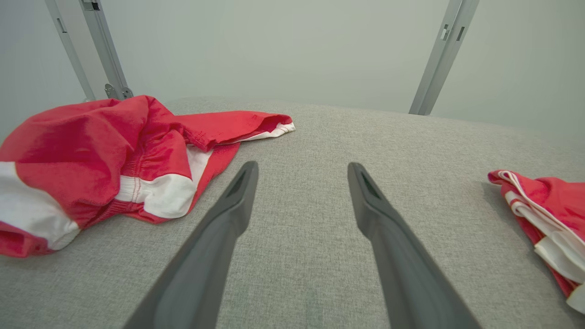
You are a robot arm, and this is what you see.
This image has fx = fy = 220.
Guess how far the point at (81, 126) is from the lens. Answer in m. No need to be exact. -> about 0.16m
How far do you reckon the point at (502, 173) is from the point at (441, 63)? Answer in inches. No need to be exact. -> about 21in
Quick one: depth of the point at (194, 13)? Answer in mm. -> about 611mm
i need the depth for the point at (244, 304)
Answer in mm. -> about 150mm
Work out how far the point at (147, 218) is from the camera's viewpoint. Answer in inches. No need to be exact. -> about 8in
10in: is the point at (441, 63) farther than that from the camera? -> yes
